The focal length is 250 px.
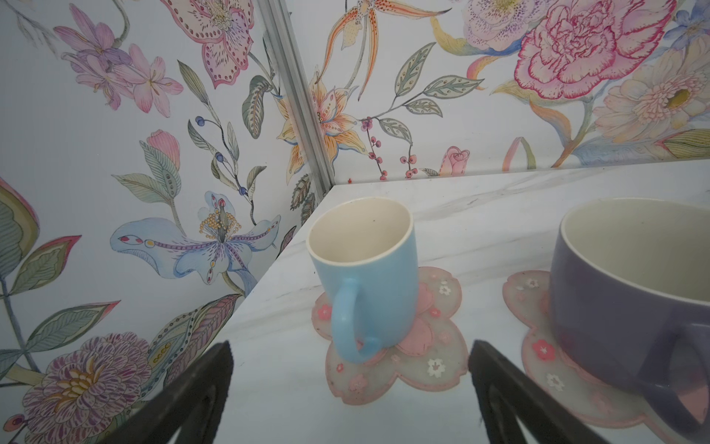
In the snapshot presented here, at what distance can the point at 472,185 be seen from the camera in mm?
402

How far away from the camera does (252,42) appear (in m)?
0.410

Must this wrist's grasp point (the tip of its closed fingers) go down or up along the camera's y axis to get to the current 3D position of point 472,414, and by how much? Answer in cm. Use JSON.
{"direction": "down", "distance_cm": 7.5}

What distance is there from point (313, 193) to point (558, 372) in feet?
1.578

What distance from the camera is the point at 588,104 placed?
0.367 metres

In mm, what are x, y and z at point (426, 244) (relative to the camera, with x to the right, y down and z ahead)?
(95, 33, 318)

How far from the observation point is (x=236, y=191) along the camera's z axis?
38.1 cm

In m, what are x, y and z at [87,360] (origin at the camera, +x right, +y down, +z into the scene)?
(-0.241, 0.123, 0.227)

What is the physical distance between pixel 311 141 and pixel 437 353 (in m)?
0.434

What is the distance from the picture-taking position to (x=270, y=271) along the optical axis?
1.147ft

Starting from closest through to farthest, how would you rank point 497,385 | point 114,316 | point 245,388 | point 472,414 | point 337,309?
point 497,385, point 337,309, point 472,414, point 245,388, point 114,316

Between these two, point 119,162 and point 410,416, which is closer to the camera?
point 410,416

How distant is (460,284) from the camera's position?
255mm

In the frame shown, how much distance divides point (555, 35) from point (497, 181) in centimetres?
19.5

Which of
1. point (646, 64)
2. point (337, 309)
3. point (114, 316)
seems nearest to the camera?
point (337, 309)

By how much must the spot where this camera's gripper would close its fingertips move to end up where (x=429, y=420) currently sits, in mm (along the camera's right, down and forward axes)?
(53, 81, 76)

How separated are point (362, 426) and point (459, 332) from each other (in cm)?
10.4

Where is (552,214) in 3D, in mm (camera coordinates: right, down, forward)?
(247, -2, 306)

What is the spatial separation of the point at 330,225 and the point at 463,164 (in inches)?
14.07

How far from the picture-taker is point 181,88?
307 mm

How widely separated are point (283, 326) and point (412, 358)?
0.449 ft

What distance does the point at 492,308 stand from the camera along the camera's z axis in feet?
0.740

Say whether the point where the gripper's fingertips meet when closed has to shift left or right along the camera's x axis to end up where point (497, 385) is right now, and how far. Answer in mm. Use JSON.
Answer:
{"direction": "right", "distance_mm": 46}

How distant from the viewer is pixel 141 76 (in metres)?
0.269

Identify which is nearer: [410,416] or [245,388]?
[410,416]

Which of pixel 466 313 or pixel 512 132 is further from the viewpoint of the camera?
pixel 512 132

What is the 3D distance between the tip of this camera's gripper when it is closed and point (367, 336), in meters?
0.108
